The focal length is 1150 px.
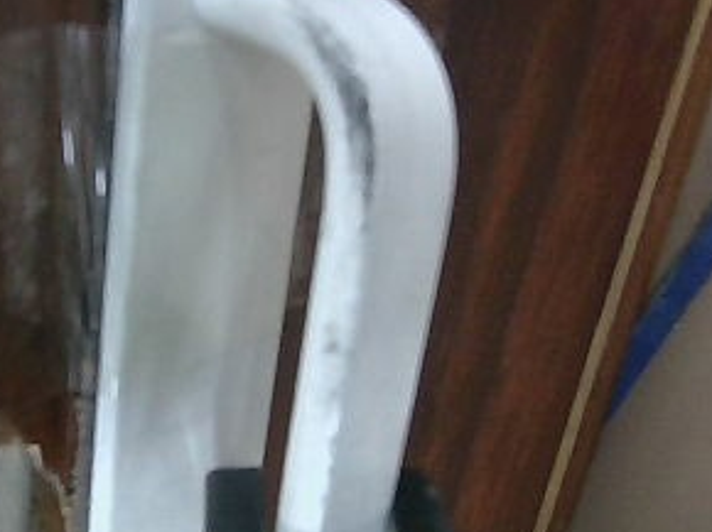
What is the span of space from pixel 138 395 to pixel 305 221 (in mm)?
31

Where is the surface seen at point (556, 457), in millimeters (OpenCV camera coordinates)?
(49, 47, 290)

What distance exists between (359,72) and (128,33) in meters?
0.028

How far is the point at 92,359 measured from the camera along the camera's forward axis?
0.469 ft

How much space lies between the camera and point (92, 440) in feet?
0.482

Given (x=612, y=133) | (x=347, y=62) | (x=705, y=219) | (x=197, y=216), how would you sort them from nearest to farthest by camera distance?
(x=347, y=62) → (x=197, y=216) → (x=612, y=133) → (x=705, y=219)

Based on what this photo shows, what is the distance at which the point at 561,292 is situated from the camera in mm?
258

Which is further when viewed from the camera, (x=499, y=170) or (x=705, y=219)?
(x=705, y=219)

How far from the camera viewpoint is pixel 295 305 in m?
0.156

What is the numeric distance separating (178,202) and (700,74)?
0.157 m

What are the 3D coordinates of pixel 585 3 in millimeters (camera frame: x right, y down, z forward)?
(43, -49, 220)

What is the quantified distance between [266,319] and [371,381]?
0.029 metres

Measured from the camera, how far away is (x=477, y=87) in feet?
0.683

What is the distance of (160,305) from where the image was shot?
140mm

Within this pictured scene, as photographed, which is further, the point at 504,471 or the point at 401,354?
the point at 504,471

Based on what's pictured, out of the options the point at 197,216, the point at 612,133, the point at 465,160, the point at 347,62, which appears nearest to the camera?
the point at 347,62

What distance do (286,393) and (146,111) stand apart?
0.050 meters

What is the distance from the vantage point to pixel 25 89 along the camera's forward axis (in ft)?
0.400

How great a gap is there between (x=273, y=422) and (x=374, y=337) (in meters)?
0.043

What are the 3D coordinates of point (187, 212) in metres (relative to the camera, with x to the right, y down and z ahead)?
(-0.020, -0.007, 0.137)

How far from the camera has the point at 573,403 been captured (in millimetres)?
284

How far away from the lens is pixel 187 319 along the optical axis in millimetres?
144
